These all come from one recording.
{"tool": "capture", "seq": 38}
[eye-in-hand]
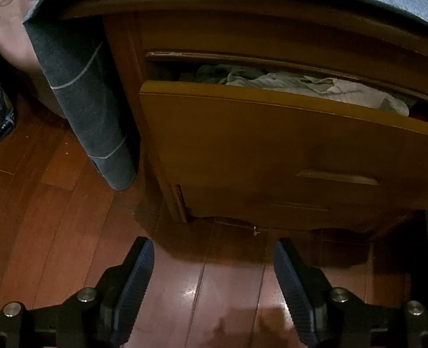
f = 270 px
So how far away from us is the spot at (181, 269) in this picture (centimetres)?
49.8 centimetres
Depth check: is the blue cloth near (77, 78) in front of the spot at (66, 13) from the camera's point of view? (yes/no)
No
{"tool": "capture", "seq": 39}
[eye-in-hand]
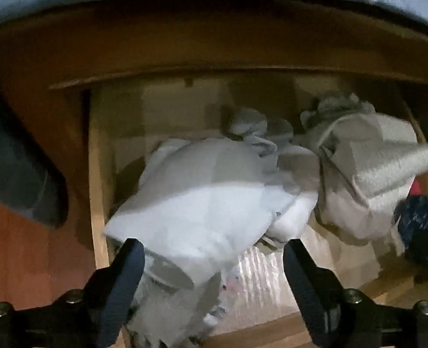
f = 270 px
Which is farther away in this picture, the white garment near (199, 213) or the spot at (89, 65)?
The white garment near (199, 213)
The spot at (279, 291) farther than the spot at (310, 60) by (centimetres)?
9.4 centimetres
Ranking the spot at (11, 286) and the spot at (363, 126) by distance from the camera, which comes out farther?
The spot at (11, 286)
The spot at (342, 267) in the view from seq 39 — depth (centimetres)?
25.4 centimetres
